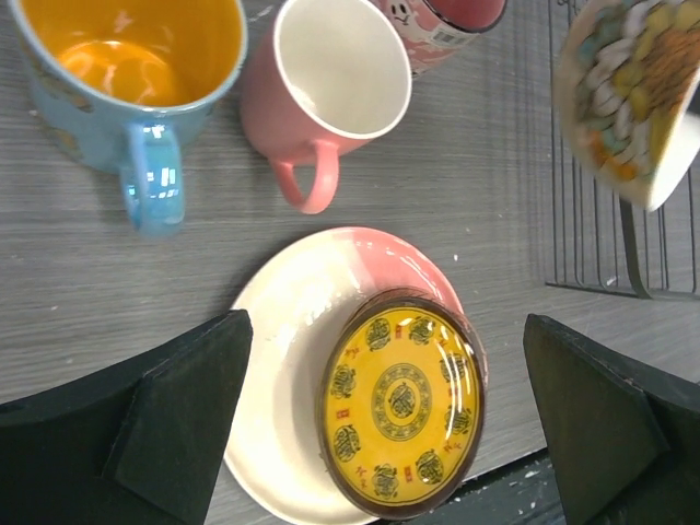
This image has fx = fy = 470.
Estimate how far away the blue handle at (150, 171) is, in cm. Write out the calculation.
Actual size ≈ 5.0 cm
Endpoints: (147, 123), (155, 235)
Apparent size = √((155 − 147)² + (235 − 123)²) = 112 px
Distance from the camera = focal length × actual size ÷ apparent size = 470 × 5.0 ÷ 112 = 21.0 cm
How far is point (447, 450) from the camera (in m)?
0.359
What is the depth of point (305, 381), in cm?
32.5
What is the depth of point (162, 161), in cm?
19.5
